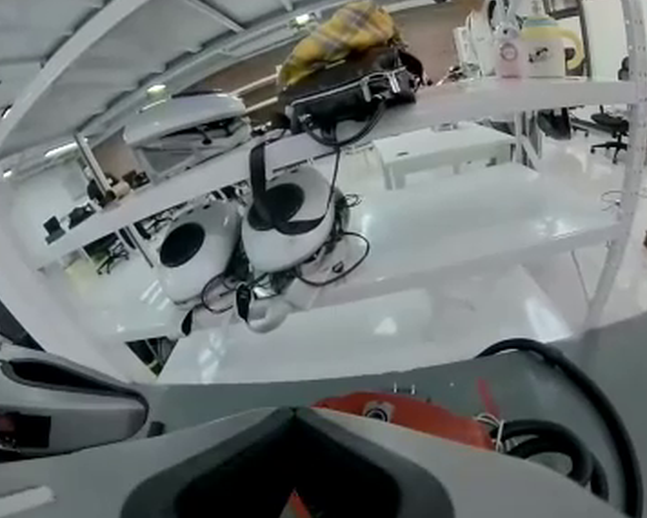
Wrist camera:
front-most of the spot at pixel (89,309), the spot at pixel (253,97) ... The spot at pixel (89,309).
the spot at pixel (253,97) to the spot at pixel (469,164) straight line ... 4.517 metres.
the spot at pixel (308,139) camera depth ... 0.505 metres.
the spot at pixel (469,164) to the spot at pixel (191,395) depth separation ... 0.210 metres.
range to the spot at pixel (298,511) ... 0.269 metres.
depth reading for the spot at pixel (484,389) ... 0.681 metres.
